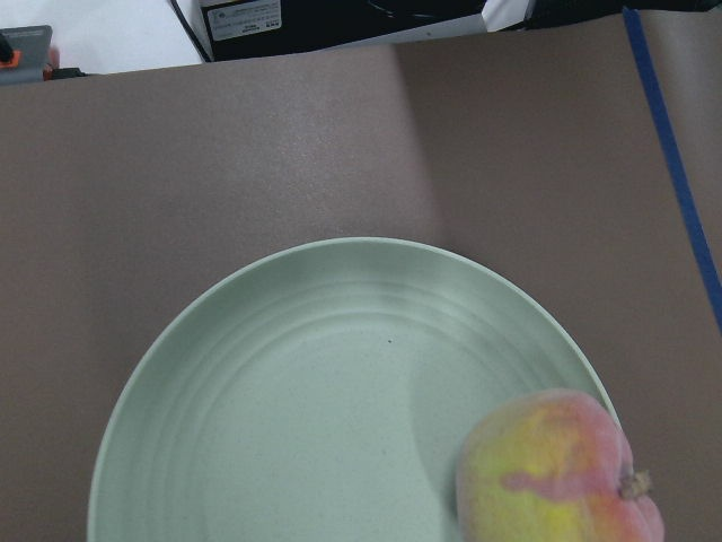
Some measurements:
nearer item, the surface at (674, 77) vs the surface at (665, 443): The surface at (665, 443)
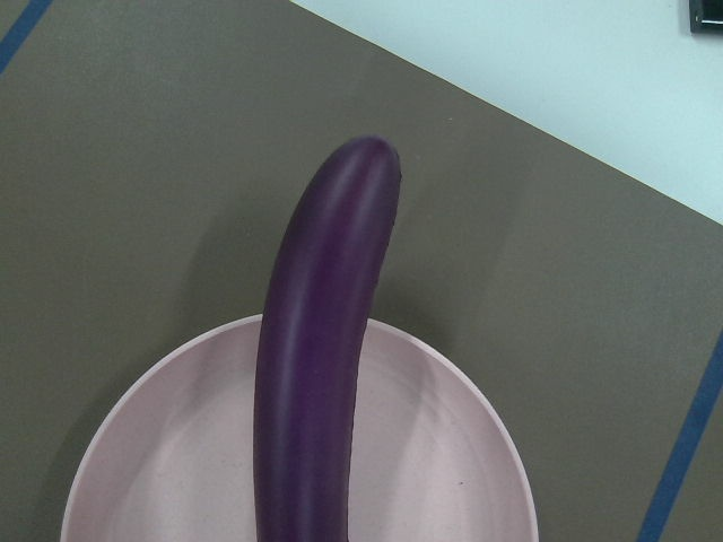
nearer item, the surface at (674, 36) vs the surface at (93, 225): The surface at (93, 225)
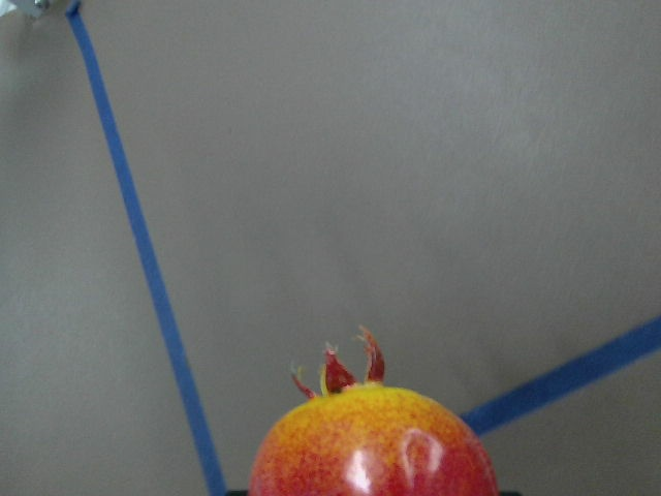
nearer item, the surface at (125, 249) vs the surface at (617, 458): The surface at (617, 458)
